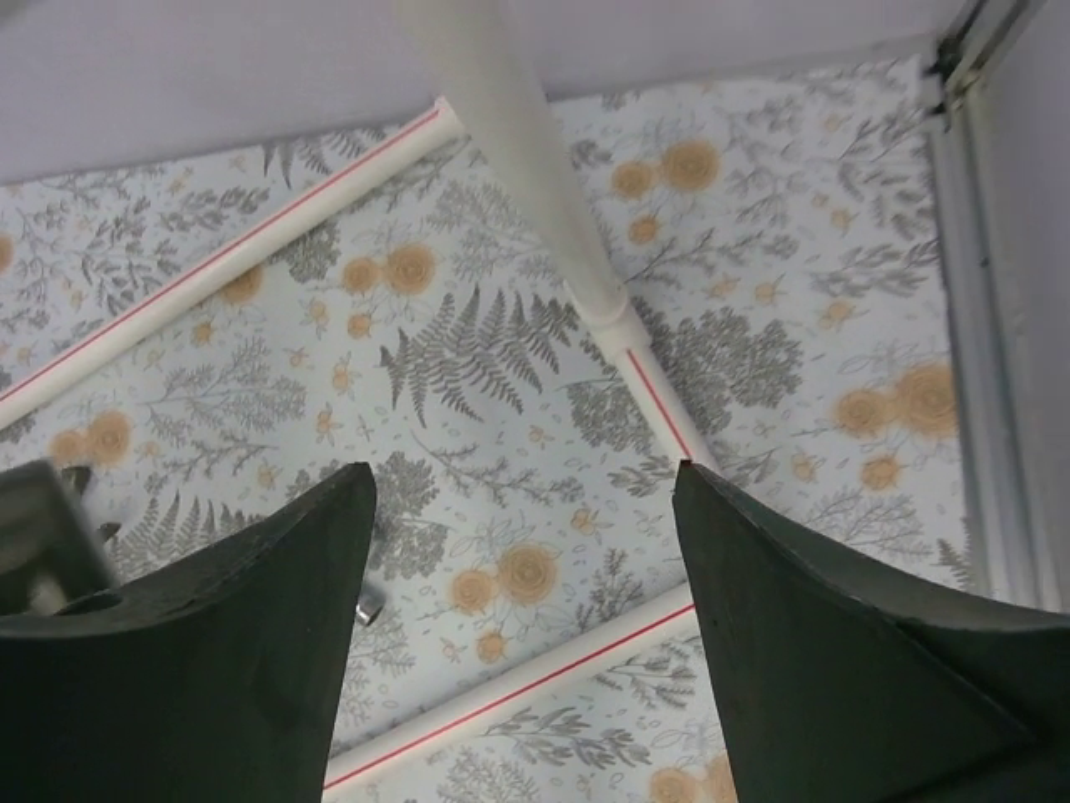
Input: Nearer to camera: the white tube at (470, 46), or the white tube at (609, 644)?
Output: the white tube at (470, 46)
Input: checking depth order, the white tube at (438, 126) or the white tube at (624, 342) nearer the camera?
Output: the white tube at (624, 342)
